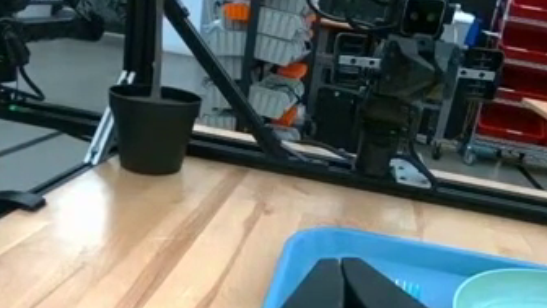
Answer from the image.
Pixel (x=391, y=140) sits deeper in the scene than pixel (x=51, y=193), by 15 cm.
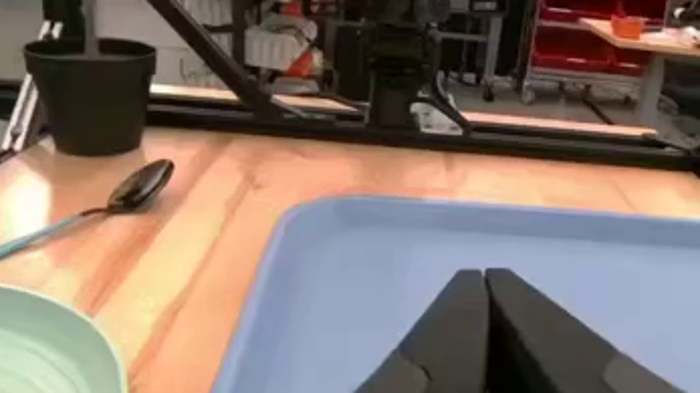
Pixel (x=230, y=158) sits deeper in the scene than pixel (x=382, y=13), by 13 cm.
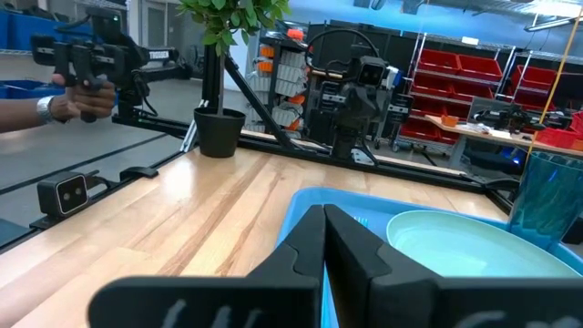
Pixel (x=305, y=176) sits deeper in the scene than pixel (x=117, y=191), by 19 cm.
